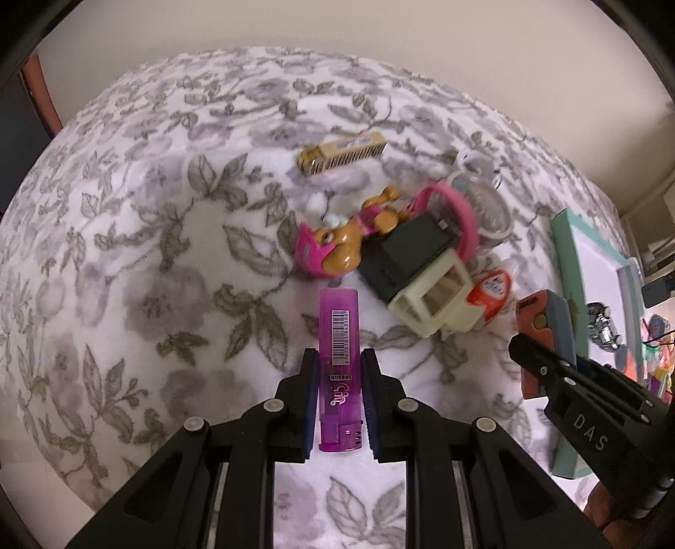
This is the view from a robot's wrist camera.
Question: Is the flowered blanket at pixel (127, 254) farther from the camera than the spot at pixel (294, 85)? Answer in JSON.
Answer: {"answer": false}

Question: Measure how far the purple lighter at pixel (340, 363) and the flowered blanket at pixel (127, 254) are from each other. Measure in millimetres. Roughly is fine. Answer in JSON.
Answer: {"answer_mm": 189}

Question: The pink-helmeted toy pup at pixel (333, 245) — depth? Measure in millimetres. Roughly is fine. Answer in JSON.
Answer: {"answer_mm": 143}

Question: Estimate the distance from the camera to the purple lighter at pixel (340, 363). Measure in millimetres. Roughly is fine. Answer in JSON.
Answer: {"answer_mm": 115}

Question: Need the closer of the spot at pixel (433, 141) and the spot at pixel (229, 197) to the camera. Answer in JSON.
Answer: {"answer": "spot at pixel (229, 197)"}

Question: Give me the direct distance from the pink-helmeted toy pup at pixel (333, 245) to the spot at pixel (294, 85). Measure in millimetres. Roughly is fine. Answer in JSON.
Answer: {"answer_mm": 274}

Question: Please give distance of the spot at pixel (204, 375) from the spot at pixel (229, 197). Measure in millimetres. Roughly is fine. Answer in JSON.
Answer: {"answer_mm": 136}

